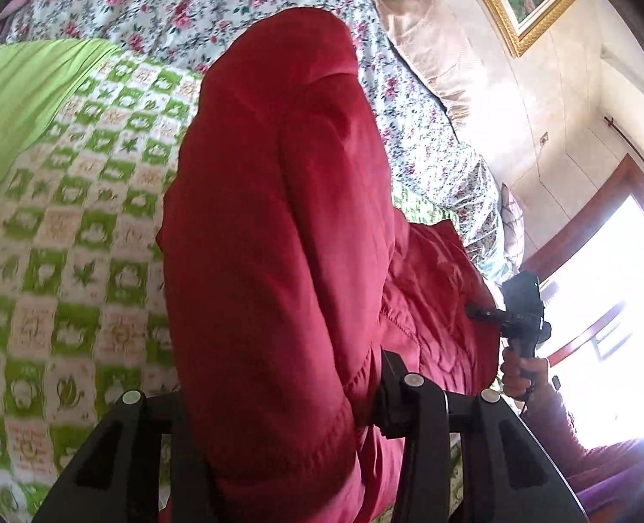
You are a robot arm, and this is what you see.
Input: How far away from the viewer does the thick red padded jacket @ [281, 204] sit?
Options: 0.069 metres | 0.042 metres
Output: 0.069 metres
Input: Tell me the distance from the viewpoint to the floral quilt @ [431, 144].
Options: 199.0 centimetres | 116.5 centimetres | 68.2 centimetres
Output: 68.2 centimetres
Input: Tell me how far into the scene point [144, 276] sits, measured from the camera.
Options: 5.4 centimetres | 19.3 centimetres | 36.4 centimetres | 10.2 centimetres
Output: 19.3 centimetres
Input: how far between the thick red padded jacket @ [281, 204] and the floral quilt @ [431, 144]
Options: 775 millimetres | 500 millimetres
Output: 775 millimetres
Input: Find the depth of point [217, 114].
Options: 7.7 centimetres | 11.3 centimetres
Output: 7.7 centimetres
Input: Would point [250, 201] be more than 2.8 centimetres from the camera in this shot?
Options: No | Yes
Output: Yes
